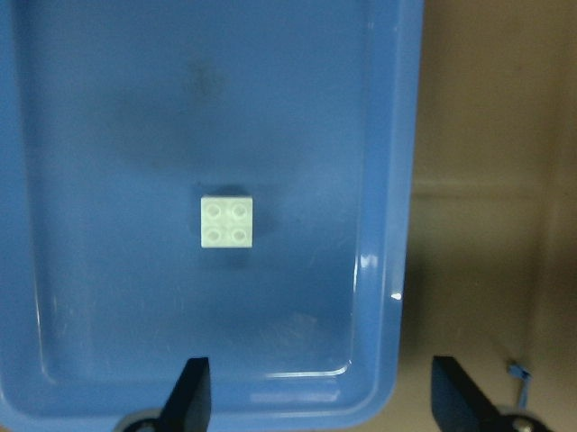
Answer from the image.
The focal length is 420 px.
In tool terms, how much left/right and up/down until the tool tip points at the block seen at (225, 215)?
[A] left: 2.1 inches / up: 1.9 inches [B] right: 2.1 inches / down: 1.9 inches [C] right: 2.1 inches / up: 1.9 inches [D] left: 2.1 inches / down: 1.9 inches
A

The blue tray seen at (142, 108) sideways from the fingers: how far?
[A] right: 4.2 inches [B] left: 4.2 inches
B

